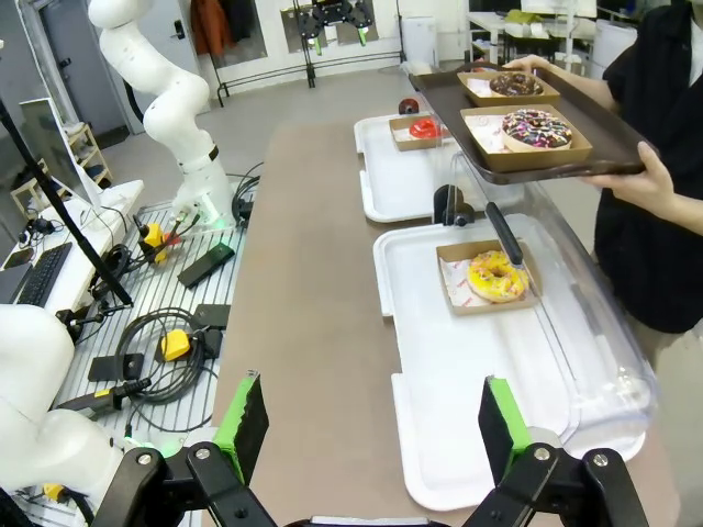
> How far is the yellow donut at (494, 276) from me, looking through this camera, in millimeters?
575 mm
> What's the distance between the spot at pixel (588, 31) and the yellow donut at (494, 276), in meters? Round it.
3.32 m
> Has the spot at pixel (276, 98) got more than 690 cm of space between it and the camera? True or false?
false
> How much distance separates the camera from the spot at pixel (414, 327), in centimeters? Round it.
56 cm
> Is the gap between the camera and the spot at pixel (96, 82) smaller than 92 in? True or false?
false
